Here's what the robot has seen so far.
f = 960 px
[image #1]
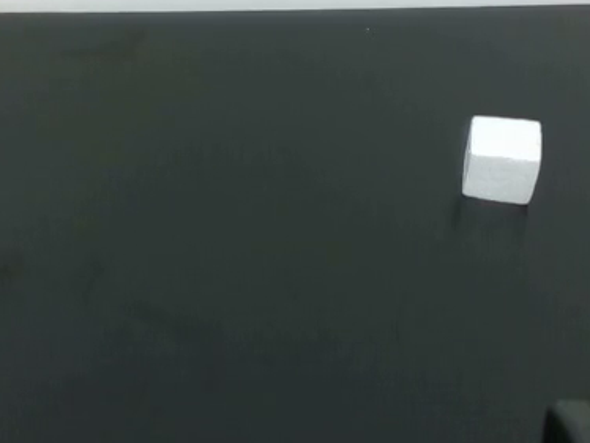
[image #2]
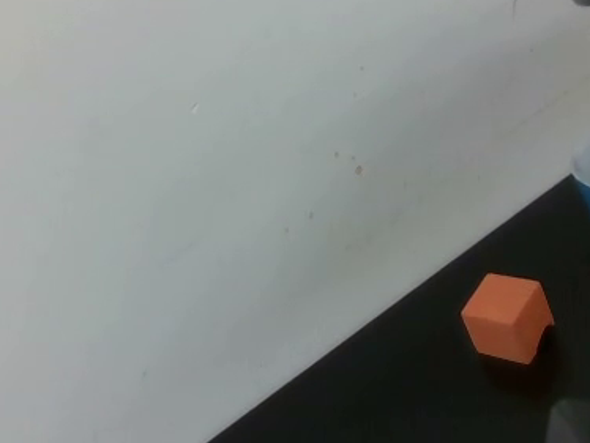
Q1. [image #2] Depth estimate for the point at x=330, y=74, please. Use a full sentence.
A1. The range from the camera to the point at x=330, y=74 is 0.607 m.

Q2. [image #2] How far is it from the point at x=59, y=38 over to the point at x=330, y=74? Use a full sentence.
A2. The distance from the point at x=59, y=38 to the point at x=330, y=74 is 0.177 m.

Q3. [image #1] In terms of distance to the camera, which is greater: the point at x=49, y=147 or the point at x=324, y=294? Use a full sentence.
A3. Of the point at x=49, y=147 and the point at x=324, y=294, the more distant from the viewpoint is the point at x=49, y=147.

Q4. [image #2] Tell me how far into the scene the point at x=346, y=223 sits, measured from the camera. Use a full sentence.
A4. The camera is separated from the point at x=346, y=223 by 0.659 m.

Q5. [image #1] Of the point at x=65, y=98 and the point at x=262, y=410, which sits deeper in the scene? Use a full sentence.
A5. Comparing the point at x=262, y=410 and the point at x=65, y=98, the more distant object is the point at x=65, y=98.

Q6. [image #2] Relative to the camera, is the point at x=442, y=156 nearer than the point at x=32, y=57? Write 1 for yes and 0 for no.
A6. 0

